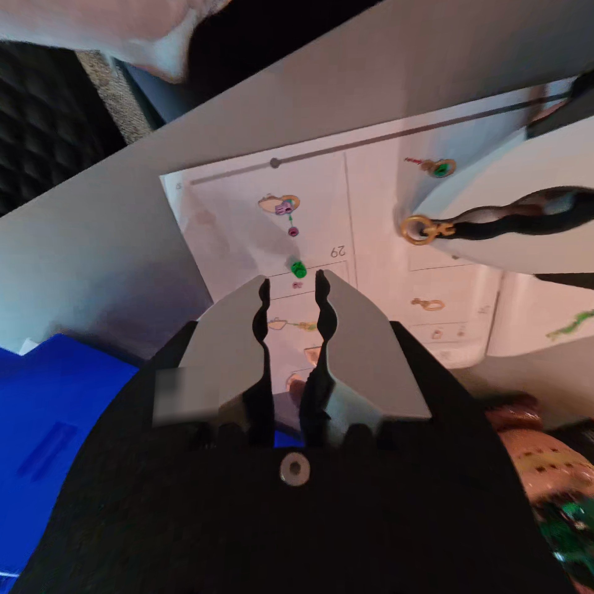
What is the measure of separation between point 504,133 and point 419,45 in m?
0.060

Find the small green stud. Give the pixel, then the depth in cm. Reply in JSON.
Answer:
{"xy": [298, 269], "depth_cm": 15.1}

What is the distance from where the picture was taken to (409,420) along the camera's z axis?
0.203ft

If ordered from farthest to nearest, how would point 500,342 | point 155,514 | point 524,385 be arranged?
point 524,385
point 500,342
point 155,514

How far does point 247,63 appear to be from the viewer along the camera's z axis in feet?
0.380

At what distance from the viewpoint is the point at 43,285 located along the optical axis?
0.496 feet

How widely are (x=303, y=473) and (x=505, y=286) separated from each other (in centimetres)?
19.2

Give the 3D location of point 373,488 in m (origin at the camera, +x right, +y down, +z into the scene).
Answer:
(0.014, 0.036, 0.047)

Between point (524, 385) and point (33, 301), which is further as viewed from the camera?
point (524, 385)

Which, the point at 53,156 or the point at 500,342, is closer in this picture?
the point at 53,156

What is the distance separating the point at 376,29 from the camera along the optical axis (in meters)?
0.106

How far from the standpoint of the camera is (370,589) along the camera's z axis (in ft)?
0.119

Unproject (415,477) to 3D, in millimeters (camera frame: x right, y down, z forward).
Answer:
(23, 35, 48)

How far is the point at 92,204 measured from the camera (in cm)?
13.2

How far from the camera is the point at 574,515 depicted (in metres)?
0.155

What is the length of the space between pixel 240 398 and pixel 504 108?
0.174 metres

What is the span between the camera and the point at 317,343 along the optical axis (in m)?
0.187
